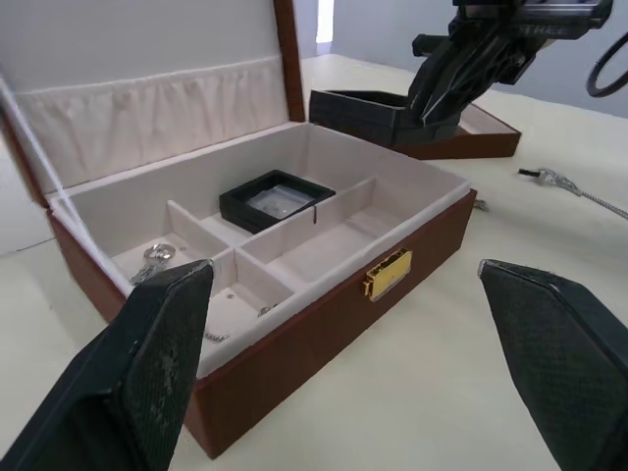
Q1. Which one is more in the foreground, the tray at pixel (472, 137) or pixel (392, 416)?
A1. pixel (392, 416)

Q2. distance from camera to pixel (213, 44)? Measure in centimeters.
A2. 30.0 centimeters

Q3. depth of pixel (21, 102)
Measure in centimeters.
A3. 22.5 centimeters

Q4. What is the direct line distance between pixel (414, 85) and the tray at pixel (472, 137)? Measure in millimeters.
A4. 256 millimeters

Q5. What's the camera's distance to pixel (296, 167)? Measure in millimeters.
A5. 362 millimeters

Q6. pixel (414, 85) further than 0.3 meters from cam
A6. no

